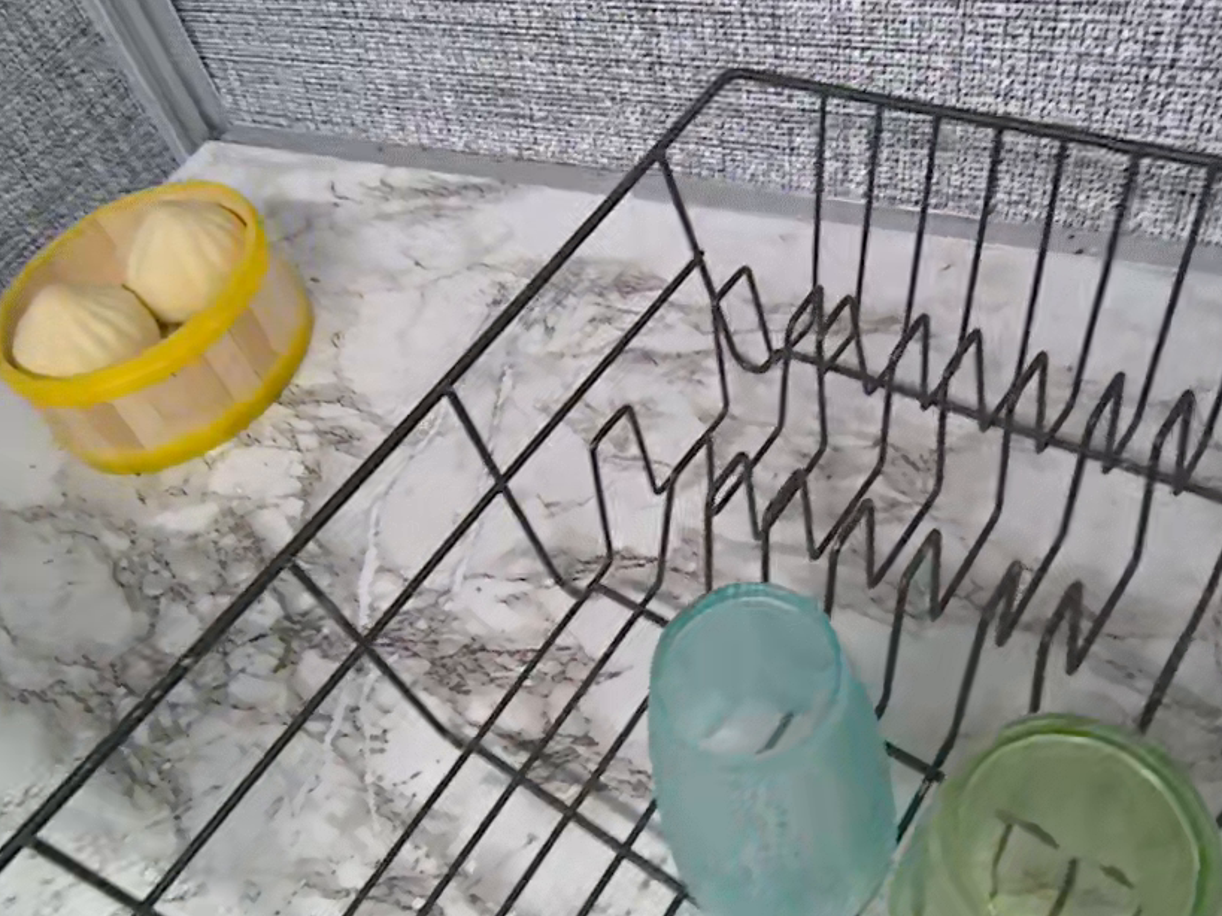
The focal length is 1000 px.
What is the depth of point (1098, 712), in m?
0.364
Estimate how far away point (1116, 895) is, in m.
0.225
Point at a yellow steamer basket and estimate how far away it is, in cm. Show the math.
Location: (133, 416)
Opposite edges: (46, 421), (266, 233)
Size in the image = √((266 − 46)² + (421 − 233)²) = 289 px
Physical size ≈ 14.9 cm
Distance = focal length × physical size ÷ size in the image = 1000 × 14.9 ÷ 289 = 51.6 cm
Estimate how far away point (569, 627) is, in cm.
44.0
